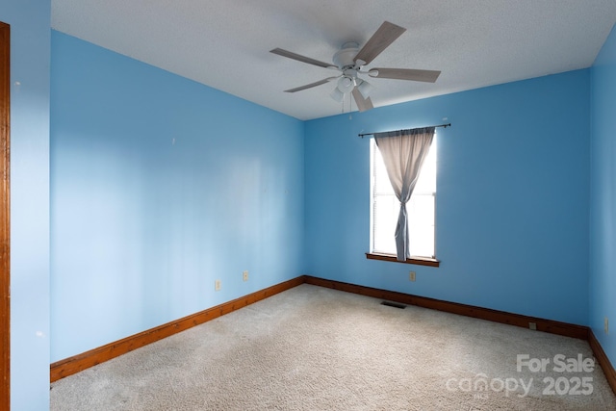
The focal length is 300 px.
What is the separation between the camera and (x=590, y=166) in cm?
285

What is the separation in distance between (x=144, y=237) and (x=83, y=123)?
1.05 meters

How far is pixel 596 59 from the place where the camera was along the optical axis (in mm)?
2633

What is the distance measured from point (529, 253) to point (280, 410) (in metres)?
2.87

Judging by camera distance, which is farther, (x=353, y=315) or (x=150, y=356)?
(x=353, y=315)

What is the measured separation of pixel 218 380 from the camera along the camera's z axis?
7.29ft

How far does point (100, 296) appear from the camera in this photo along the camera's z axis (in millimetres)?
2488

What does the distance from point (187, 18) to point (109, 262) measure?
6.57 feet

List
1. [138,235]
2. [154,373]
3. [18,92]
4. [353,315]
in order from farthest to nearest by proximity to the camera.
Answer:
[353,315]
[138,235]
[154,373]
[18,92]

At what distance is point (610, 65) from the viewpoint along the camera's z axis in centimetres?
221

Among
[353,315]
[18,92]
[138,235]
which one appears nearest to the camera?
[18,92]

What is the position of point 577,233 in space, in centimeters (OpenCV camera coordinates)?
(259, 27, 292)

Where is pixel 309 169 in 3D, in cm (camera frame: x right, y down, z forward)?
(2, -56, 480)

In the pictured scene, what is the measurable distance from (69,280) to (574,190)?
14.7ft

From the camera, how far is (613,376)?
209 centimetres

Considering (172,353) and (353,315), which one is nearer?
(172,353)

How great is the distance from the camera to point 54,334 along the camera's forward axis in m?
2.23

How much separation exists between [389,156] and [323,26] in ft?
7.01

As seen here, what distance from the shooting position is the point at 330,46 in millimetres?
2434

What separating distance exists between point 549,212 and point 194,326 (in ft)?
12.4

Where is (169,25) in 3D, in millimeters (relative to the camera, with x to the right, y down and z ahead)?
(-994, -1295, 2189)

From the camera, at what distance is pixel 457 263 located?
11.7ft
